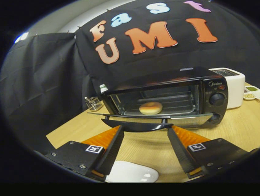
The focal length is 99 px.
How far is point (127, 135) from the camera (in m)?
0.328
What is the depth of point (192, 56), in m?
0.671
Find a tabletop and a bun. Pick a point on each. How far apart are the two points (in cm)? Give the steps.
Tabletop: at (222, 131), depth: about 20.0 cm
Bun: at (151, 107), depth: about 30.9 cm
Gap across the image: about 22.6 cm
Depth gap = 30.9 - 20.0 = 10.9 cm
Straight-line distance = sqrt(gap across the image^2 + depth gap^2) = sqrt(22.6^2 + 10.9^2) = 25.1 cm
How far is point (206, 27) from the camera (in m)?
0.490
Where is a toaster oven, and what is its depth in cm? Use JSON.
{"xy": [170, 97], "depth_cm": 40.5}
